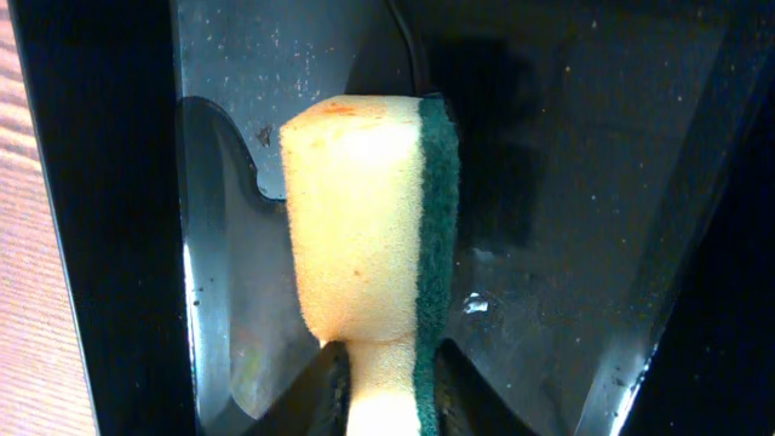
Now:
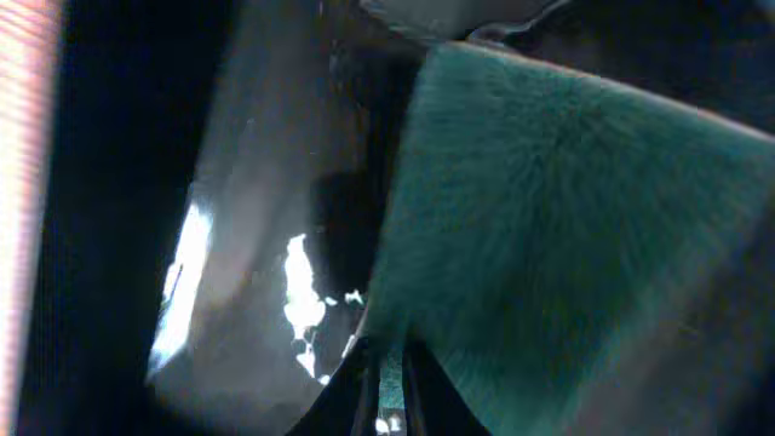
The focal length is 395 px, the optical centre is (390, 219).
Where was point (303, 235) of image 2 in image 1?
[266, 326]
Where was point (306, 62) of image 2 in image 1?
[234, 222]
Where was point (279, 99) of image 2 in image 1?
[224, 248]
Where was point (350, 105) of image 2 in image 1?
[268, 243]
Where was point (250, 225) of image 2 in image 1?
[232, 326]
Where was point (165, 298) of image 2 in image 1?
[195, 379]
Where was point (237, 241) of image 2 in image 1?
[228, 337]
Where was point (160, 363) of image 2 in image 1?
[205, 420]
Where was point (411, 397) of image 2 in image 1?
on the gripper
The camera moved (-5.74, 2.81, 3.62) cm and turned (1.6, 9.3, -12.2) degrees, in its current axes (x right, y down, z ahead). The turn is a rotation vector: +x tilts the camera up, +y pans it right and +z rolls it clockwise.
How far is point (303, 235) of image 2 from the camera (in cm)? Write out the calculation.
Match in image 1: (266, 326)
Lens distortion: small
Without the rotation = (266, 326) rotated by (-1.6, -9.3, 12.2) degrees = (167, 308)
Parallax in x = 167 − 303 = -136 px
Pixels from centre = 167 − 390 = -223 px
Depth = (focal length × move right − pixels from centre × move ahead) ÷ parallax = (395 × (-5.74) − (-223) × 3.62) ÷ (-136) = (-2267.3 − (-807.26)) ÷ (-136) = -1460.04 ÷ (-136) = 10.7 cm
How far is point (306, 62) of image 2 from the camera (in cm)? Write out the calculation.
Match in image 1: (234, 222)
Lens distortion: small
Without the rotation = (234, 222) rotated by (-1.6, -9.3, 12.2) degrees = (157, 191)
Parallax in x = 157 − 306 = -149 px
Pixels from centre = 157 − 390 = -233 px
Depth = (focal length × move right − pixels from centre × move ahead) ÷ parallax = (395 × (-5.74) − (-233) × 3.62) ÷ (-149) = (-2267.3 − (-843.46)) ÷ (-149) = -1423.84 ÷ (-149) = 9.6 cm
